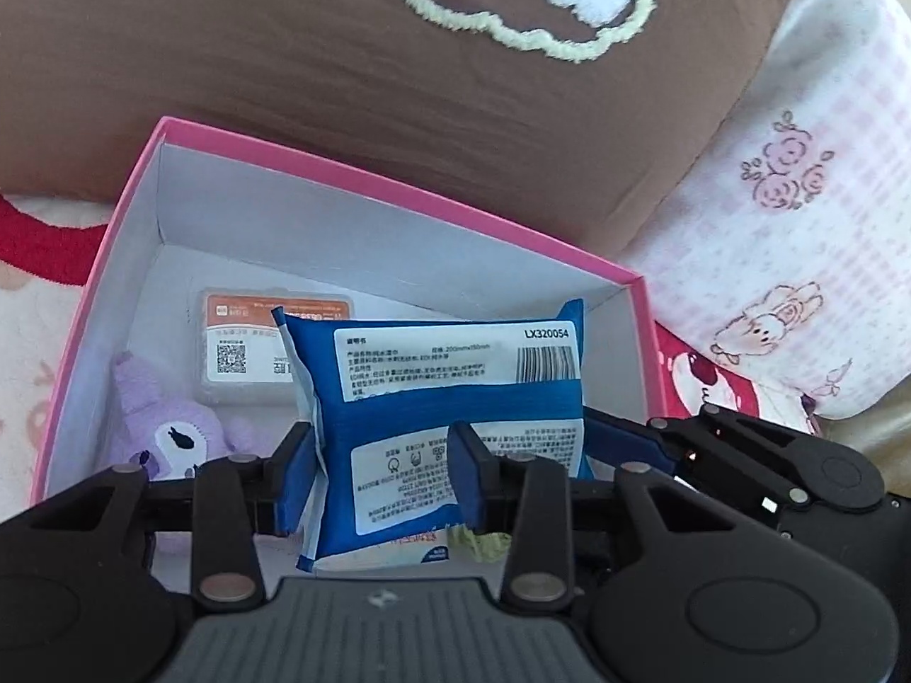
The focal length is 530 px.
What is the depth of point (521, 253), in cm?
28.7
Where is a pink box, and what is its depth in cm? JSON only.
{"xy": [215, 207], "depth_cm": 27.1}
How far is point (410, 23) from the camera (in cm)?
22.6
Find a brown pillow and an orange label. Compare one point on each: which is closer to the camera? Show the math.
Brown pillow: at (14, 32), depth ≈ 19.3 cm
Orange label: at (223, 306), depth ≈ 27.1 cm
Compare the depths: 19.3 < 27.1
Answer: brown pillow
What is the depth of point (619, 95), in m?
0.25
